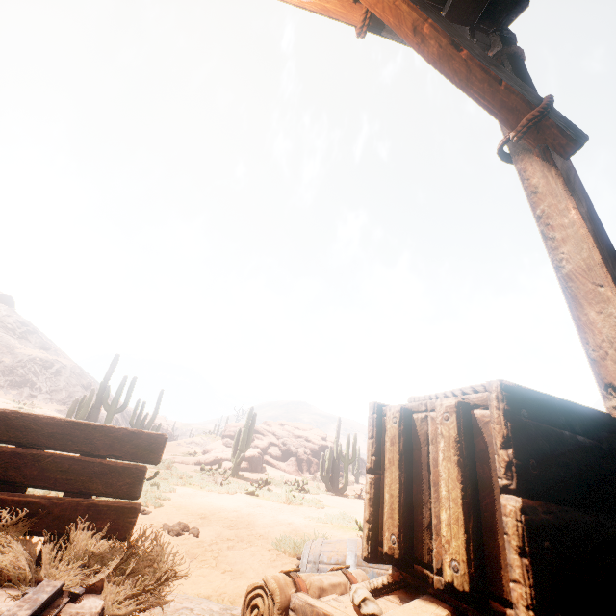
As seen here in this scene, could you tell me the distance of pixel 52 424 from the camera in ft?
6.48

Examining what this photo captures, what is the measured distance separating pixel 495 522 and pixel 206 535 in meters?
5.59

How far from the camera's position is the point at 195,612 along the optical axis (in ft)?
6.73

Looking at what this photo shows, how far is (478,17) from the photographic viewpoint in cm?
262

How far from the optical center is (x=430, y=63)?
2.30m

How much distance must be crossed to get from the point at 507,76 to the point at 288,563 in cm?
569

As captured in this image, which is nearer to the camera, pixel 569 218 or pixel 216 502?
pixel 569 218

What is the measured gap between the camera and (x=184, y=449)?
27.5 metres

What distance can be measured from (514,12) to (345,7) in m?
1.48

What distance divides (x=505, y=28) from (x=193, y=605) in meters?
5.26

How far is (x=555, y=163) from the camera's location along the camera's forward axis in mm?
1996

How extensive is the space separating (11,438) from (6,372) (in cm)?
5072

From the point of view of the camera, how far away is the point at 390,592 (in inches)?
42.0

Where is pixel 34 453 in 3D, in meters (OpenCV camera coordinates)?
(-1.69, 0.90, 1.90)

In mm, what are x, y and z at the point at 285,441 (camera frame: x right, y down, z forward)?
(-2072, 12213, 28219)

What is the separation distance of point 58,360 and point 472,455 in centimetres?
6018

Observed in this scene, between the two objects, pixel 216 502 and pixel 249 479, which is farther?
pixel 249 479

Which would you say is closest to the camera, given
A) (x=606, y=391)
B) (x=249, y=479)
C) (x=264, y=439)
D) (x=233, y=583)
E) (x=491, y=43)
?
(x=606, y=391)

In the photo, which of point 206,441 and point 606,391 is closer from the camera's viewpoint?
point 606,391

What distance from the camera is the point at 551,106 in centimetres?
201

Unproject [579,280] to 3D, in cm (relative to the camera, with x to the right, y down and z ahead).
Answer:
(153, -15, 173)

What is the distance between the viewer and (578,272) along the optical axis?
68.7 inches

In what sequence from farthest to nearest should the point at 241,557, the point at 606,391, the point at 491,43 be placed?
1. the point at 241,557
2. the point at 491,43
3. the point at 606,391
